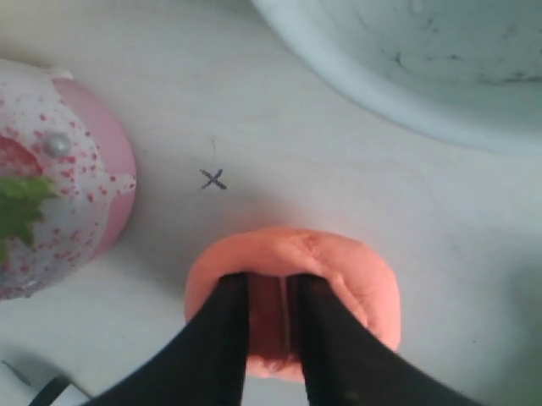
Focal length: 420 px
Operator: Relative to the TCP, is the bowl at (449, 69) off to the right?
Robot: yes
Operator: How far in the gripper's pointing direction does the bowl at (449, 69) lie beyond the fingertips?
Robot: Around 0.7 in to go.
